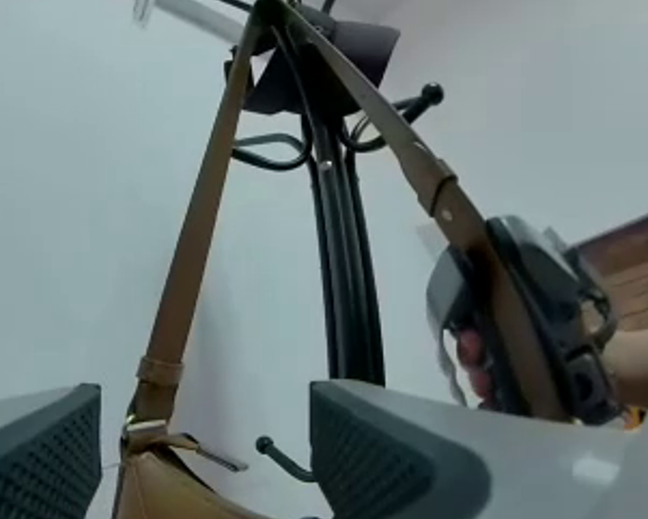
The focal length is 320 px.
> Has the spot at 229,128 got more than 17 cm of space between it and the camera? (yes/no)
Yes.
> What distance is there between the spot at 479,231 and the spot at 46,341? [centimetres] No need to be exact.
54 cm.
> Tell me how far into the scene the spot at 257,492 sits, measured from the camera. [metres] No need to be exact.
0.58 m.
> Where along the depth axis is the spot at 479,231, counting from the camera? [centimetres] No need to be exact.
17 cm.
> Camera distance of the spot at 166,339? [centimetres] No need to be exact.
18 cm.
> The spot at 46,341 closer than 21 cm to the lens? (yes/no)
No.
